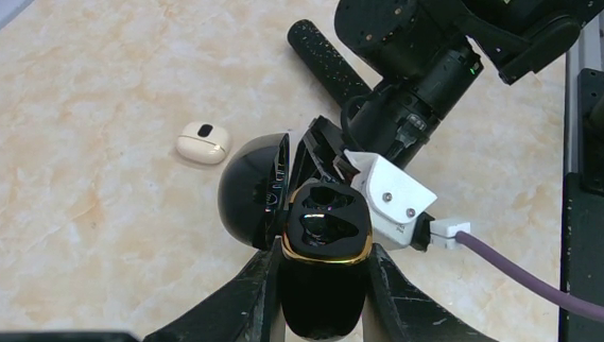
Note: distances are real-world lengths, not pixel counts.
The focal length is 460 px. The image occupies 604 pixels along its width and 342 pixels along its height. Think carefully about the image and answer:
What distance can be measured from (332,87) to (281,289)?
42.9 cm

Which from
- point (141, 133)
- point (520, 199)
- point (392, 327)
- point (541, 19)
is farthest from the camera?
point (141, 133)

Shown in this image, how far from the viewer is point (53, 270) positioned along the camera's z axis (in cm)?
41.5

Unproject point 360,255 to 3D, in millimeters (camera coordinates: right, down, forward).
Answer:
(14, 21, 112)

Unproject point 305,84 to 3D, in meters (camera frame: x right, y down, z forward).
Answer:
(0.005, -0.104, 0.564)

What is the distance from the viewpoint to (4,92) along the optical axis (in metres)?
0.541

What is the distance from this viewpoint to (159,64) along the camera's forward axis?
576mm

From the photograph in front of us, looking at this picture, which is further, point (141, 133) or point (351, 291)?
point (141, 133)

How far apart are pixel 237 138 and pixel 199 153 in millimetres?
52

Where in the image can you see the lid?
[249,201]

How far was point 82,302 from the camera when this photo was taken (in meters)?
0.397

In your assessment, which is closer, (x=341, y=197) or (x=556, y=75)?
(x=341, y=197)

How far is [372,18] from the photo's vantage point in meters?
0.285

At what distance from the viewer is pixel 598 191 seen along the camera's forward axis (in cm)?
47.1

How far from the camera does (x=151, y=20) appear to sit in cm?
62.6

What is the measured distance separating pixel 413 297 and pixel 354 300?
0.078 ft

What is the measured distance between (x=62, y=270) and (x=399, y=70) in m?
0.338

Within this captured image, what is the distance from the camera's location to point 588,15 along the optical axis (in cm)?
29.5
